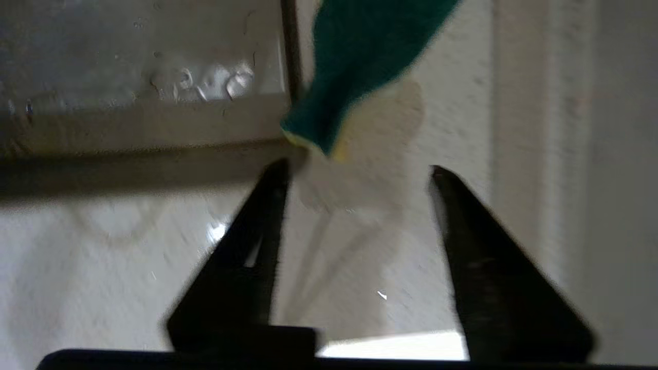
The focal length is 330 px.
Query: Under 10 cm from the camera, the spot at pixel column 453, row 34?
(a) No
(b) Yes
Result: (a) No
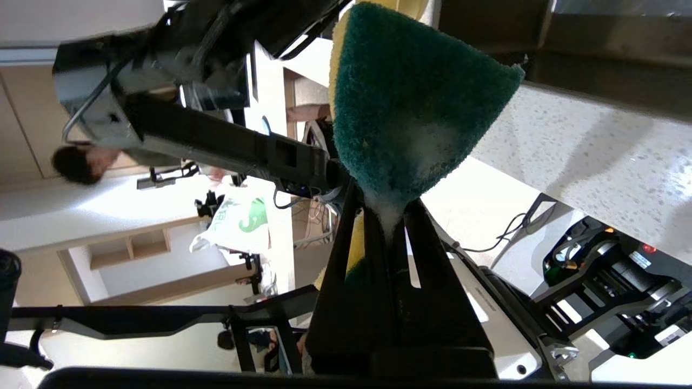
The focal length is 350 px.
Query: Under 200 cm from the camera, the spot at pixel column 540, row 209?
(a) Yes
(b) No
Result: (a) Yes
